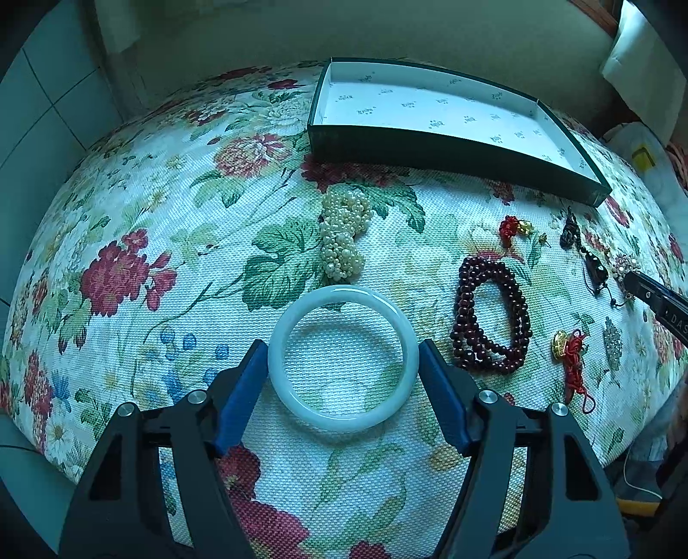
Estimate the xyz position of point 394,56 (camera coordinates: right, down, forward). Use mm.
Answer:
(100, -442, 384)

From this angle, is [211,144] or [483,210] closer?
[483,210]

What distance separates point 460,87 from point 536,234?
0.854 feet

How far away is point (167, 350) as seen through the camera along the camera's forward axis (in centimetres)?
12.6

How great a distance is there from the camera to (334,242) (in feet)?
0.472

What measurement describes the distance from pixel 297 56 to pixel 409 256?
0.505 m

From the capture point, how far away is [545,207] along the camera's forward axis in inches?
7.33

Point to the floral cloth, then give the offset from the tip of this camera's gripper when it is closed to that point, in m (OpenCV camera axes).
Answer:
(171, 241), offset (-0.125, -0.061, 0.031)

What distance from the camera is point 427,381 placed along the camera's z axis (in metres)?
0.101

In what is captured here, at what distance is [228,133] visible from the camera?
22.7 cm

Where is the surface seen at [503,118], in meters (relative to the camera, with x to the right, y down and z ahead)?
(0.216, -0.214, 0.262)

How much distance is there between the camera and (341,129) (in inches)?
6.55

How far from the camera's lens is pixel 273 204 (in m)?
0.176

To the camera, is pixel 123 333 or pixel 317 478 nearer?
pixel 317 478

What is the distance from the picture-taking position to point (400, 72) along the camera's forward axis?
0.272 metres

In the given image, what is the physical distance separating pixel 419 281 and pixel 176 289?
5.89 inches

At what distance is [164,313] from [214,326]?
40 mm

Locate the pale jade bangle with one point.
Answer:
[342, 359]

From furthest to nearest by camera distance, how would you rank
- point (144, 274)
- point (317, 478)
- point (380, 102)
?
point (380, 102)
point (144, 274)
point (317, 478)
